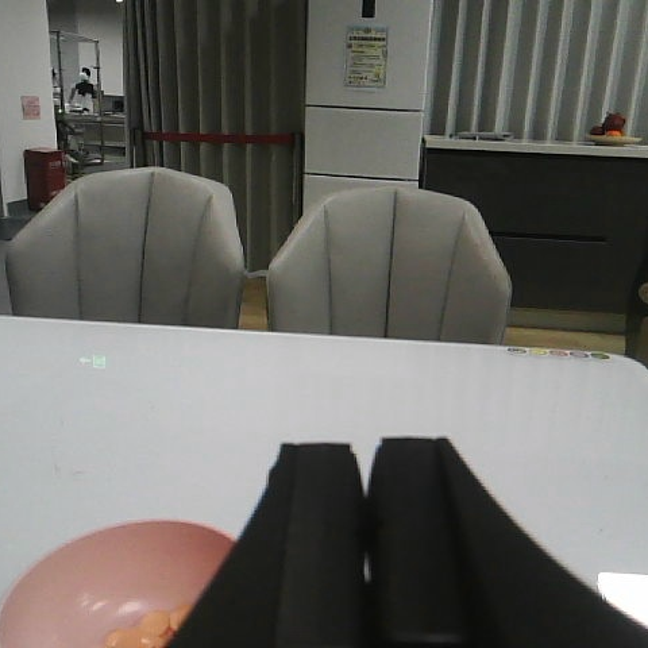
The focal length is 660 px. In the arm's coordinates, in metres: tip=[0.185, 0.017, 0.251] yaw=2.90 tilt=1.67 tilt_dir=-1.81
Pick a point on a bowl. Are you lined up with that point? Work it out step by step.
Bowl: at (120, 573)
Spot straight below the gripper: (366, 490)
Offset right in the image ≈ -0.141 m
Offset up in the image ≈ 0.237 m, ignoring height (the point only appears below the landing spot because of the viewpoint)
Image right, in the arm's axes = (cos(yaw), sin(yaw)) = (cos(2.90), sin(2.90)) = (-0.971, 0.239)
Image up, in the arm's axes = (-sin(yaw), cos(yaw)) = (-0.239, -0.971)
Move = offset right × image right + offset up × image up = -0.141 × (-0.971, 0.239) + 0.237 × (-0.239, -0.971) = (0.080, -0.264) m
Goal = tip + move = (0.185, 0.017) + (0.080, -0.264) = (0.265, -0.247) m
Length of the move = √(0.080² + (-0.264)²) = 0.276 m
Lined up (within 0.02 m)? 0.276 ≥ 0.02, so no
